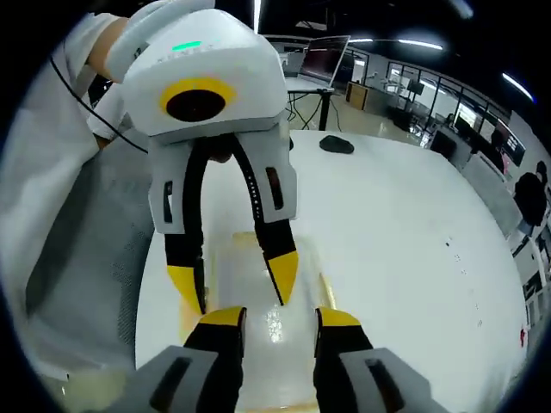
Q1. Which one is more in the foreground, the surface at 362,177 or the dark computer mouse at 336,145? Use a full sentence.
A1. From the camera's viewpoint, the closer of the surface at 362,177 and the dark computer mouse at 336,145 is the surface at 362,177.

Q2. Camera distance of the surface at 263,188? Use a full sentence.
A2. In camera coordinates, the surface at 263,188 has a depth of 0.115 m.

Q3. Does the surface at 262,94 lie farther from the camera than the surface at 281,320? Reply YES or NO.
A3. NO

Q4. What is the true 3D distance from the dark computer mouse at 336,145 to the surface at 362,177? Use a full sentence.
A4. The dark computer mouse at 336,145 and the surface at 362,177 are 0.132 m apart.

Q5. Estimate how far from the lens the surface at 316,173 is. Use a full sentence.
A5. By my estimate, the surface at 316,173 is 0.393 m from the camera.

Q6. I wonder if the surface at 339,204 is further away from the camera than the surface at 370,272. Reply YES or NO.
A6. YES

